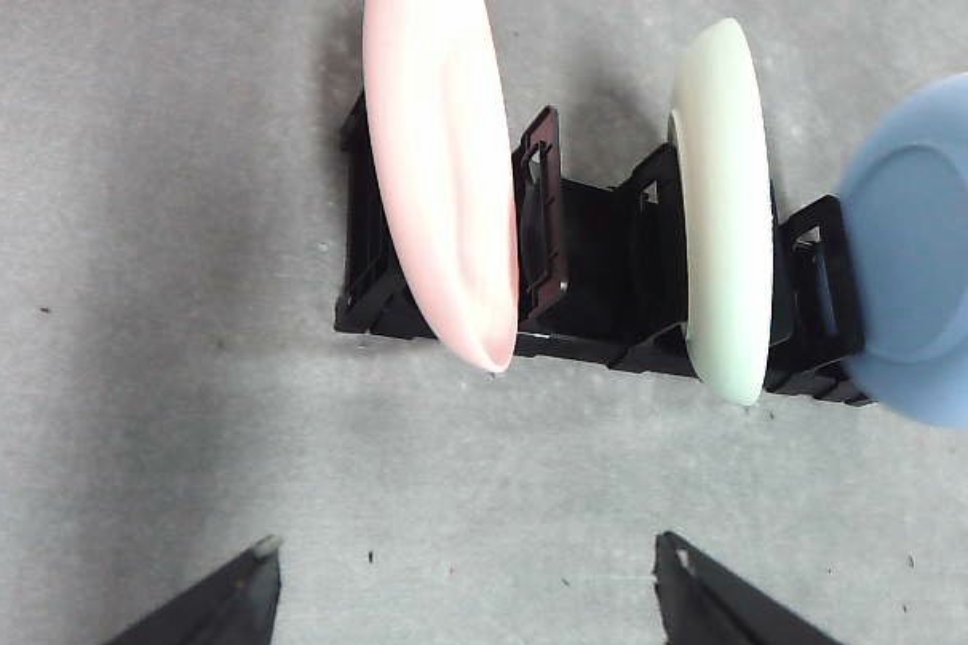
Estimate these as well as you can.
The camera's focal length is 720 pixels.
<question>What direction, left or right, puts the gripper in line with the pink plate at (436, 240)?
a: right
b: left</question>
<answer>b</answer>
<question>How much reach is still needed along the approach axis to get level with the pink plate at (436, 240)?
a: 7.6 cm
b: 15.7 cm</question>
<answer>b</answer>
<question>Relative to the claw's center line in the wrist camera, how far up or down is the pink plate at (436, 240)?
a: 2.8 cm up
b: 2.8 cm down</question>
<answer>a</answer>
